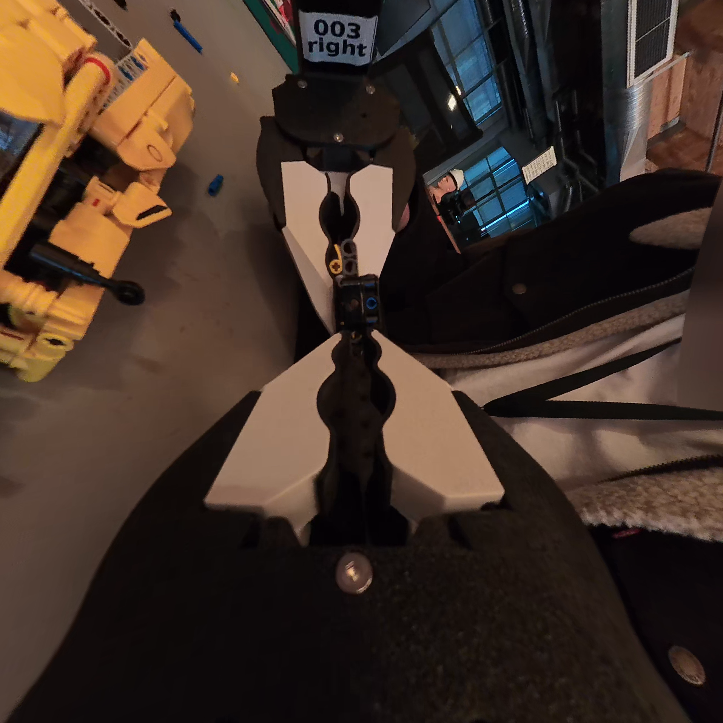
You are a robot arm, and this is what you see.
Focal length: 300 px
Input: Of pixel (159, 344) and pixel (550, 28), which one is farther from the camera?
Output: Pixel (550, 28).
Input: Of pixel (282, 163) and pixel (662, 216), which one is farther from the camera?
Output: Pixel (662, 216).
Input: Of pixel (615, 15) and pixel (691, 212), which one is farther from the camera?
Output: Pixel (615, 15).
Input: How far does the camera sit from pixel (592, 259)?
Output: 31.1 cm.
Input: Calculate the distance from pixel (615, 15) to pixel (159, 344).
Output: 437.3 cm.
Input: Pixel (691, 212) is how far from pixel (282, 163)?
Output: 35.2 cm.
